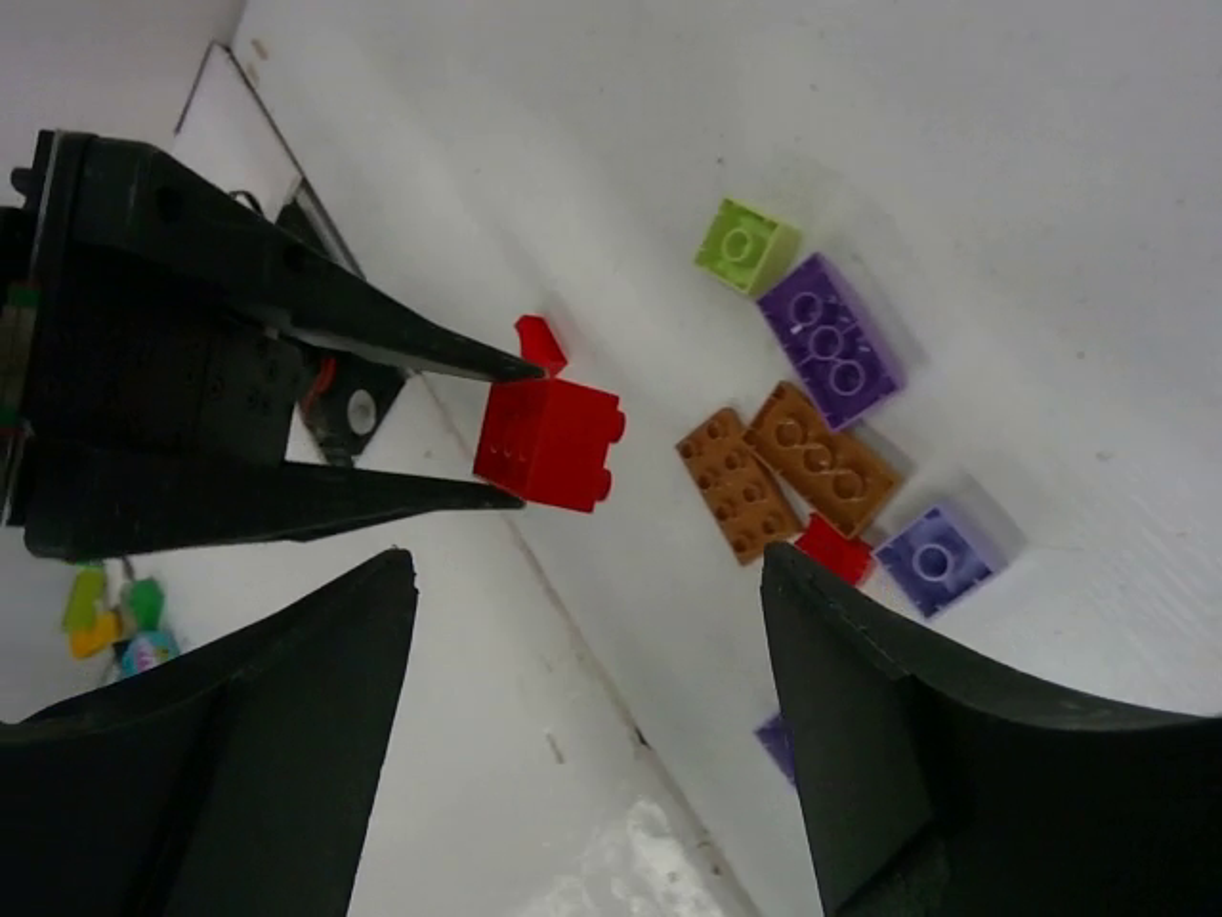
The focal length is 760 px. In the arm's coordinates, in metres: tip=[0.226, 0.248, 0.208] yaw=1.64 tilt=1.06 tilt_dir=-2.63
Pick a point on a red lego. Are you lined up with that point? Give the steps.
Red lego: at (850, 558)
Spot straight below the gripper: (886, 523)
Offset right in the picture: about -0.011 m
Offset up in the picture: about -0.014 m
Picture right, in the arm's axes = (cos(yaw), sin(yaw)) = (cos(1.64), sin(1.64)) = (-0.069, 0.998)
Picture up, in the arm's axes = (-sin(yaw), cos(yaw)) = (-0.998, -0.069)
Move = offset right * picture right + offset up * picture up = -0.011 * (-0.069, 0.998) + (-0.014) * (-0.998, -0.069) = (0.015, -0.010) m
Goal = tip + move = (0.226, 0.248) + (0.015, -0.010) = (0.241, 0.238) m
Length of the move = sqrt(0.015^2 + (-0.010)^2) = 0.018 m
Lined up (within 0.02 m)? 0.018 < 0.02, so yes
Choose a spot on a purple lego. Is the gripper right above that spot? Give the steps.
Purple lego: at (833, 344)
Spot straight below the gripper: (886, 523)
Offset right in the picture: about -0.012 m
Offset up in the picture: about 0.068 m
Picture right, in the arm's axes = (cos(yaw), sin(yaw)) = (cos(1.64), sin(1.64)) = (-0.069, 0.998)
Picture up, in the arm's axes = (-sin(yaw), cos(yaw)) = (-0.998, -0.069)
Move = offset right * picture right + offset up * picture up = -0.012 * (-0.069, 0.998) + 0.068 * (-0.998, -0.069) = (-0.067, -0.017) m
Goal = tip + move = (0.226, 0.248) + (-0.067, -0.017) = (0.159, 0.231) m
Length of the move = sqrt((-0.067)^2 + (-0.017)^2) = 0.069 m
Lined up (within 0.02 m)? 0.069 >= 0.02, so no
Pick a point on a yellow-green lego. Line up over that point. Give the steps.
Yellow-green lego: at (749, 249)
Spot straight below the gripper: (886, 523)
Offset right in the picture: about -0.045 m
Offset up in the picture: about 0.109 m
Picture right, in the arm's axes = (cos(yaw), sin(yaw)) = (cos(1.64), sin(1.64)) = (-0.069, 0.998)
Picture up, in the arm's axes = (-sin(yaw), cos(yaw)) = (-0.998, -0.069)
Move = offset right * picture right + offset up * picture up = -0.045 * (-0.069, 0.998) + 0.109 * (-0.998, -0.069) = (-0.106, -0.052) m
Goal = tip + move = (0.226, 0.248) + (-0.106, -0.052) = (0.120, 0.196) m
Length of the move = sqrt((-0.106)^2 + (-0.052)^2) = 0.118 m
Lined up before moving (within 0.02 m)? 0.118 >= 0.02, so no
